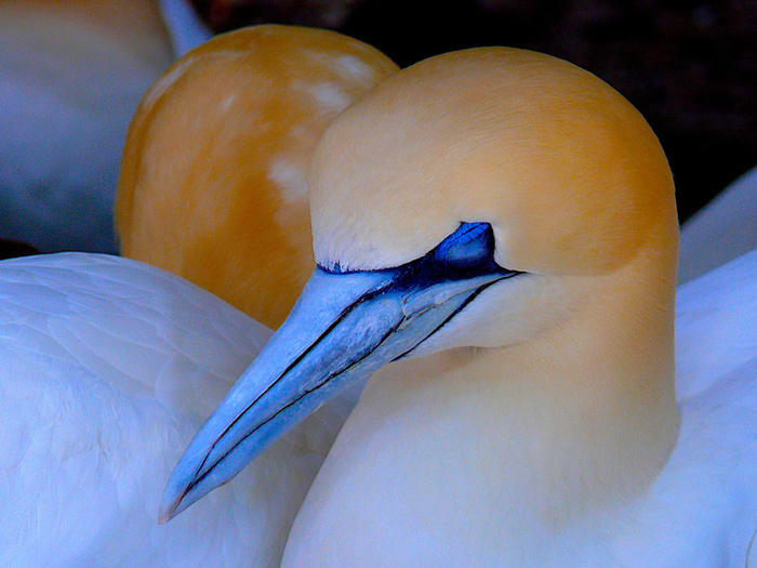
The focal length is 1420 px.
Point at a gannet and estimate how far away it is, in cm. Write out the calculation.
Location: (237, 159)
Endpoints: (183, 276), (300, 27)
Size in pixels = √((300 − 183)² + (276 − 27)²) = 275 px
Actual size ≈ 8.3 cm
Depth = focal length × actual size ÷ size in pixels = 1420 × 8.3 ÷ 275 = 42.9 cm
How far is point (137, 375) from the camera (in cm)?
32.7
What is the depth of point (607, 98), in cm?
27.2
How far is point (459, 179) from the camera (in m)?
0.256
